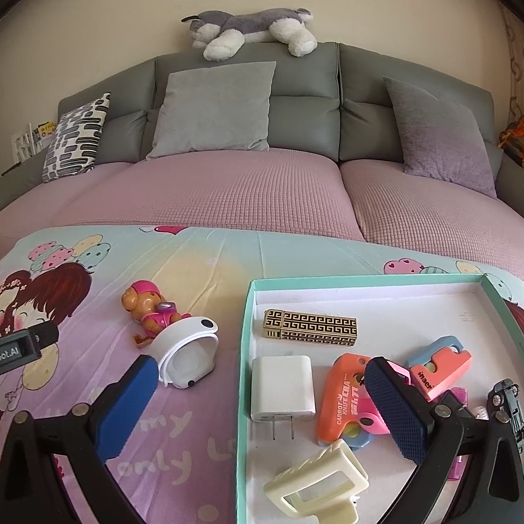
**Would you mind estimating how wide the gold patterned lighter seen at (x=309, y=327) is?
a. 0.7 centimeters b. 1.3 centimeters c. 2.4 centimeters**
c. 2.4 centimeters

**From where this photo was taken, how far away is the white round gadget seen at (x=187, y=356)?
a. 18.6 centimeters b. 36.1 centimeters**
a. 18.6 centimeters

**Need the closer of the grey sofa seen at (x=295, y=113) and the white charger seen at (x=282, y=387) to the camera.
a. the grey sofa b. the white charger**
b. the white charger

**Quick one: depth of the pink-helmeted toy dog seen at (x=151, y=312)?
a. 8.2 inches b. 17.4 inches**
a. 8.2 inches

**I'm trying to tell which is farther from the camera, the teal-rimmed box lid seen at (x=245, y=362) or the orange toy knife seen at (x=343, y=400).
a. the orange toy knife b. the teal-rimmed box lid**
b. the teal-rimmed box lid

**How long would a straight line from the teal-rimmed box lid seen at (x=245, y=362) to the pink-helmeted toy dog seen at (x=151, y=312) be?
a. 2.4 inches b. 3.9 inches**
b. 3.9 inches

